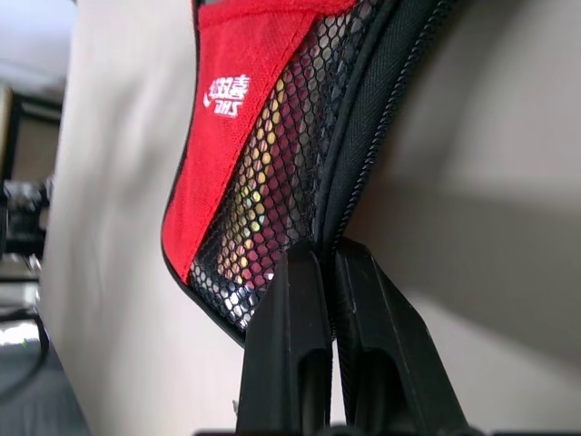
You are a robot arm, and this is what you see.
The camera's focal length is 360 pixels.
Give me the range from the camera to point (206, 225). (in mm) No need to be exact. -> 131
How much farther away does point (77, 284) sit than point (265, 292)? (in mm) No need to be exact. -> 306
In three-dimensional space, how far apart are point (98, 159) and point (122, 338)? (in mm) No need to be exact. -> 188
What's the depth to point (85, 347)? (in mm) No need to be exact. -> 340
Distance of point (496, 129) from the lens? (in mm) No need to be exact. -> 88
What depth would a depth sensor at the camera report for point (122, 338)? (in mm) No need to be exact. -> 278
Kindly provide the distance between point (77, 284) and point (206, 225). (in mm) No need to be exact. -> 322
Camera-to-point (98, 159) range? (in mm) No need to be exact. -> 365
